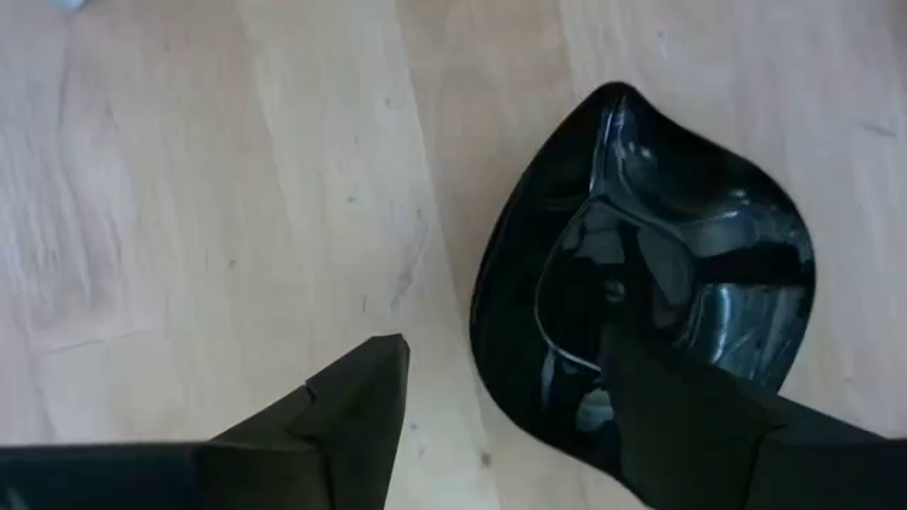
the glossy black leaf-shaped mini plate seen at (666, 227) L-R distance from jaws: 0.041 meters to the right.
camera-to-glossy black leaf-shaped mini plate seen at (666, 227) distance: 0.112 meters.
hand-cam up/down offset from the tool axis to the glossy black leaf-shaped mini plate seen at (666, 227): 0.024 meters up.
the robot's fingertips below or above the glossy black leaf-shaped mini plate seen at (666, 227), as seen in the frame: Below.
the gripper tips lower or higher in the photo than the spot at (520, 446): Higher.
